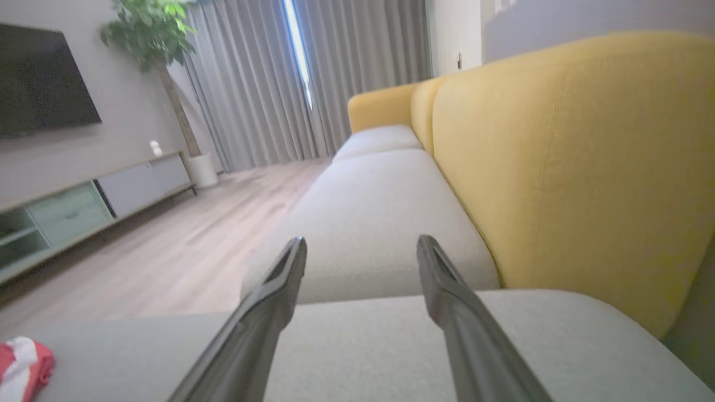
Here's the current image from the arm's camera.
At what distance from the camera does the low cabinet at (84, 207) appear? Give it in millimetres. I'd estimate 1819 mm.
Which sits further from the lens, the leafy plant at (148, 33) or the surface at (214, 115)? The surface at (214, 115) lies farther out.
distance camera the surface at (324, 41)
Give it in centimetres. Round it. 312 cm from the camera.
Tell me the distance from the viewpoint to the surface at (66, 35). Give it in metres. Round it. 2.05 m, roughly.
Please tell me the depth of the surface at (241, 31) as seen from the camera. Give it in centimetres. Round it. Estimated at 315 cm.
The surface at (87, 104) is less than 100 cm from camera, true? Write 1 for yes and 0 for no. 0
